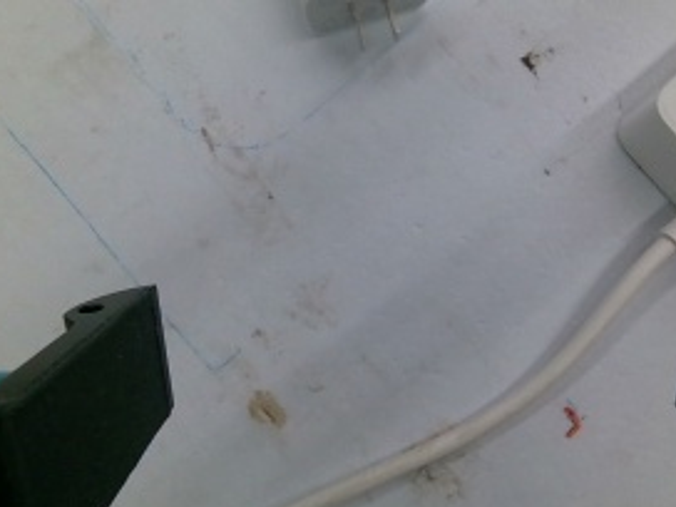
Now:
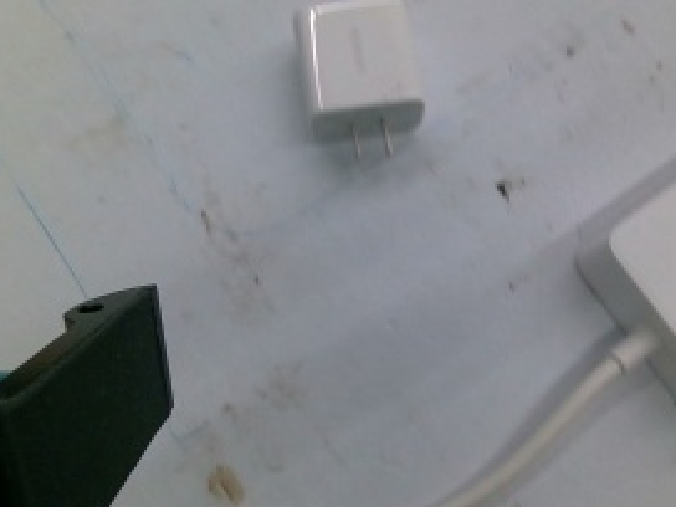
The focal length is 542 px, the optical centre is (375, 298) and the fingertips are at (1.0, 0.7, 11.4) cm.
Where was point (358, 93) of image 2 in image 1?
out of view
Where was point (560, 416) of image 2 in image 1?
[610, 305]
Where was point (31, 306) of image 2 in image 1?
[44, 251]
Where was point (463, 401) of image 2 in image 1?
[503, 300]
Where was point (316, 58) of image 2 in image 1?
out of view
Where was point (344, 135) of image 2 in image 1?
[345, 22]
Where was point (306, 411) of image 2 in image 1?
[339, 327]
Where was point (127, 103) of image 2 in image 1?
[104, 17]
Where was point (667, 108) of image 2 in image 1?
out of view
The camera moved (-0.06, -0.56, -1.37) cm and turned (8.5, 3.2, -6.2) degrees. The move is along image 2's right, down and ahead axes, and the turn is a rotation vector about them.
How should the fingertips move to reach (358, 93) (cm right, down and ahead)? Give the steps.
Match in image 1: out of view, so can't triangulate
Estimated depth ≈ 21.0 cm
Right of the camera = (x − centre x) × depth ÷ focal length = (358 − 375) × 21.0 ÷ 542 = -0.7 cm
Down from the camera = (y − centre y) × depth ÷ focal length = (93 − 298) × 21.0 ÷ 542 = -7.9 cm
From the fingertips = (right, down, depth) − fingertips = (-0.7, -7.9, 21.0) − (1.0, 0.7, 11.4) = (-1.7, -8.6, 9.6) cm
Between the fingers? no
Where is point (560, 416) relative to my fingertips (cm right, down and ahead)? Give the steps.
Match in image 1: (610, 305)
Lens distortion: small
With the camera's turn undone = (610, 305) rotated by (-8.5, -3.2, 6.2) degrees = (572, 409)
Parallax in x = 572 − 560 = 12 px
Pixels from centre = 572 − 375 = 197 px
Depth = (focal length × move right − pixels from centre × move ahead) ÷ parallax = (542 × (-0.06) − 197 × (-1.37)) ÷ 12 = (-32.52 − (-269.89)) ÷ 12 = 237.37 ÷ 12 = 19.8 cm
Right of the camera = (x − centre x) × depth ÷ focal length = (560 − 375) × 19.8 ÷ 542 = 6.8 cm
Down from the camera = (y − centre y) × depth ÷ focal length = (416 − 298) × 19.8 ÷ 542 = 4.3 cm
From the fingertips = (right, down, depth) − fingertips = (6.8, 4.3, 19.8) − (1.0, 0.7, 11.4) = (5.8, 3.6, 8.4) cm
Between the fingers? no
